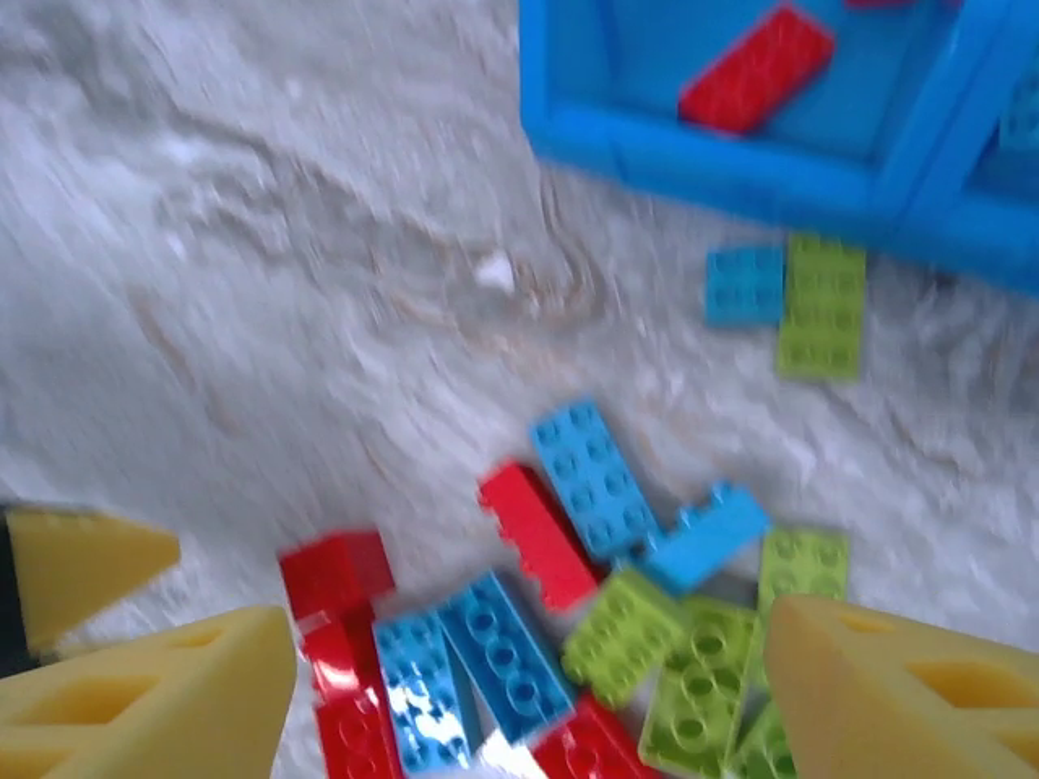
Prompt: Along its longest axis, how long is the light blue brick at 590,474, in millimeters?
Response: 65 millimeters

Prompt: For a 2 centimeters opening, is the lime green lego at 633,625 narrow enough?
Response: no

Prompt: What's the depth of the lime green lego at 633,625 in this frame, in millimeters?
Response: 234 millimeters

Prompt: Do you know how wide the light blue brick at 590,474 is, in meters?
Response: 0.03 meters

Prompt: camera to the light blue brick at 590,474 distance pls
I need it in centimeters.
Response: 27 centimeters

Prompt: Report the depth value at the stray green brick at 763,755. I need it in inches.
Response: 9 inches

